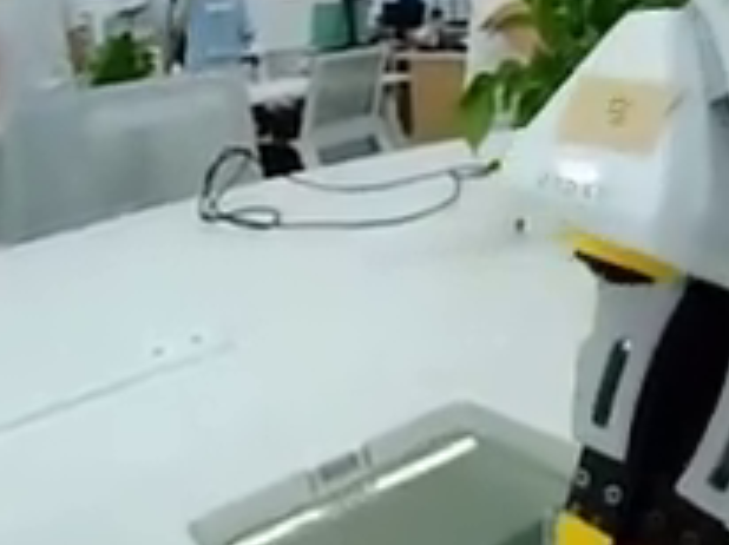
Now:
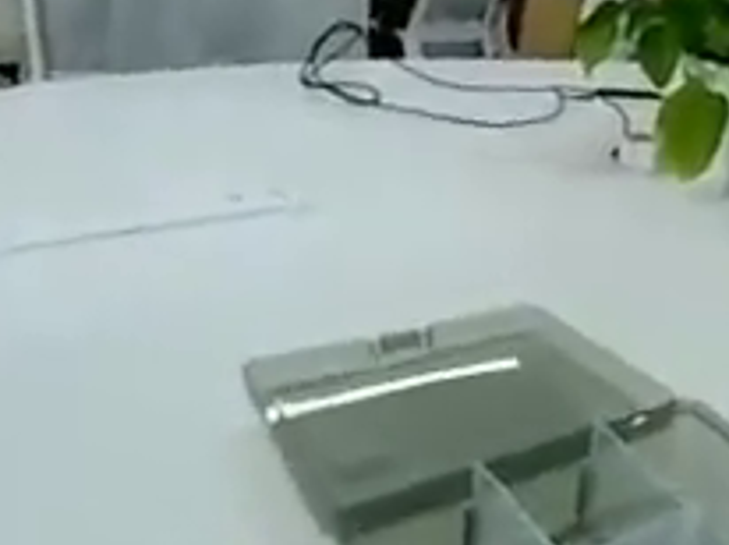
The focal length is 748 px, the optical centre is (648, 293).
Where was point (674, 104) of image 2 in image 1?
hidden
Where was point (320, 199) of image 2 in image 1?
[238, 335]
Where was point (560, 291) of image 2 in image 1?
[490, 379]
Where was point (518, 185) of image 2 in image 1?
[430, 279]
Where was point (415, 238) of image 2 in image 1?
[338, 356]
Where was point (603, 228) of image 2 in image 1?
[521, 304]
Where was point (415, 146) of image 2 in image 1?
[323, 260]
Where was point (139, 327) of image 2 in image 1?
[86, 502]
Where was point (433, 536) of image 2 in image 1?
out of view
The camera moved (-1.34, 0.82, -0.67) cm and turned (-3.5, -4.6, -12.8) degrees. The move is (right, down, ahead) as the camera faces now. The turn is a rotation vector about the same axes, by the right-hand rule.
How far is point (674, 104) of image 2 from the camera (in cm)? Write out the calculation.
Match in image 1: hidden, so can't triangulate
Estimated depth ≈ 70.6 cm
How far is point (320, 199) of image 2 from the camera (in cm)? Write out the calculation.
Match in image 1: (238, 335)
Lens distortion: too large to triangulate
Estimated depth ≈ 56.6 cm
